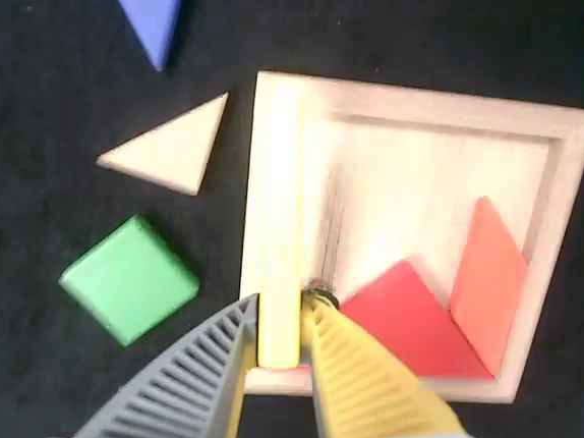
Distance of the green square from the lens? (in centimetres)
17.2
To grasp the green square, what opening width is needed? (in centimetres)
3.7
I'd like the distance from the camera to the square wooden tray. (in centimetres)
16.1
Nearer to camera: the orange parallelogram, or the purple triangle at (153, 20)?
purple triangle
